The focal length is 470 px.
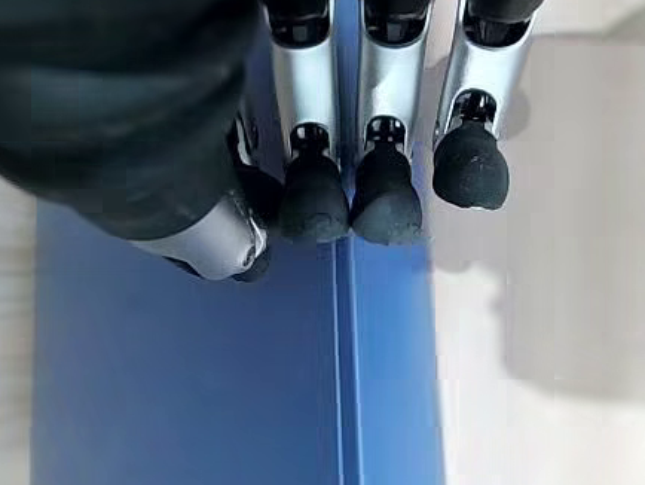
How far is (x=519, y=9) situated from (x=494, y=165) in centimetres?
3.3

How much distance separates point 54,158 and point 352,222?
0.219 ft

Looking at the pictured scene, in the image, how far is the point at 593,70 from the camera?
166 mm

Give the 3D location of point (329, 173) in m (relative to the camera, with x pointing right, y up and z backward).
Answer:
(0.001, 0.016, -0.109)

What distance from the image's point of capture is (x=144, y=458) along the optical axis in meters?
0.19

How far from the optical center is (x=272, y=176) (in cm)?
12.5

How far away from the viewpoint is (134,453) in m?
0.19

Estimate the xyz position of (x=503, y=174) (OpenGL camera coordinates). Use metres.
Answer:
(0.042, 0.016, -0.113)

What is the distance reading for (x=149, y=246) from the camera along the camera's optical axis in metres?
0.09

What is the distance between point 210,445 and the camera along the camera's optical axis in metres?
0.16

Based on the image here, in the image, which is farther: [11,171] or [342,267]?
[342,267]

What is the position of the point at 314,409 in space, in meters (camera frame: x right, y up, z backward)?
(-0.003, -0.044, -0.125)

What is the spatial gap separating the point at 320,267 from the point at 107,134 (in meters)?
0.08

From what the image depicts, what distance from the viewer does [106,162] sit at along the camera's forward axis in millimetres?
59

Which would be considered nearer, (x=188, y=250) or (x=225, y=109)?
(x=225, y=109)

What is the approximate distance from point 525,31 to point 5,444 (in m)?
0.31

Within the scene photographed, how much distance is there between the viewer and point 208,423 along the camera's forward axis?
0.16m

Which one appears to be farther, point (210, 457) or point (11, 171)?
point (210, 457)

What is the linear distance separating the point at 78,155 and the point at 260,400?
0.10m

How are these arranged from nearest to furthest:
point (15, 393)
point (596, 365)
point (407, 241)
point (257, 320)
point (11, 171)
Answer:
point (11, 171), point (407, 241), point (257, 320), point (596, 365), point (15, 393)

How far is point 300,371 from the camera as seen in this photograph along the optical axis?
12.8 centimetres

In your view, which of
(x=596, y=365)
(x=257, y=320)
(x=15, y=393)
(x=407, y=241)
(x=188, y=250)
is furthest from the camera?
(x=15, y=393)

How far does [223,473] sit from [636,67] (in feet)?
0.62
